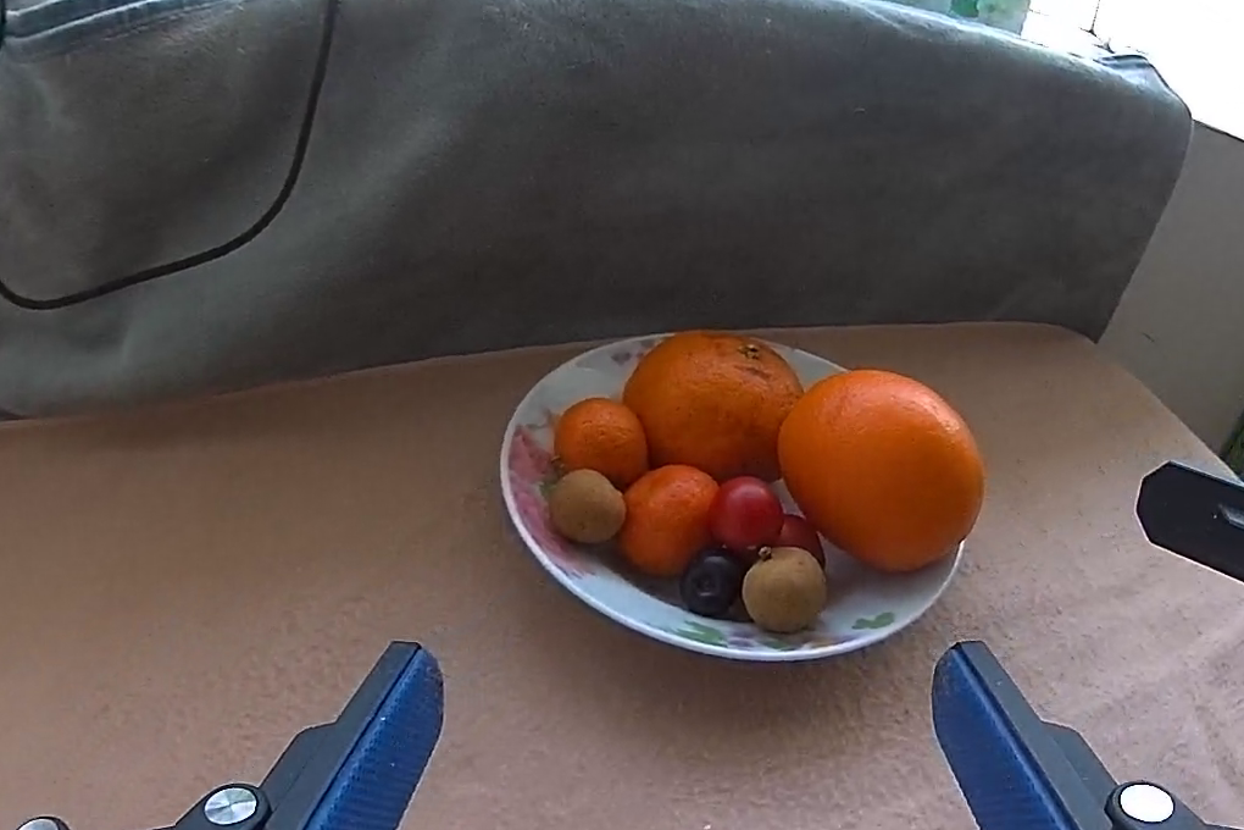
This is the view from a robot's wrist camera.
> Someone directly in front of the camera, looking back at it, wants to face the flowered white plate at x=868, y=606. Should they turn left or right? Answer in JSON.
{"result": "left"}
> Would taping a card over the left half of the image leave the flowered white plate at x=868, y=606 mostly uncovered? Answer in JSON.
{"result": "yes"}
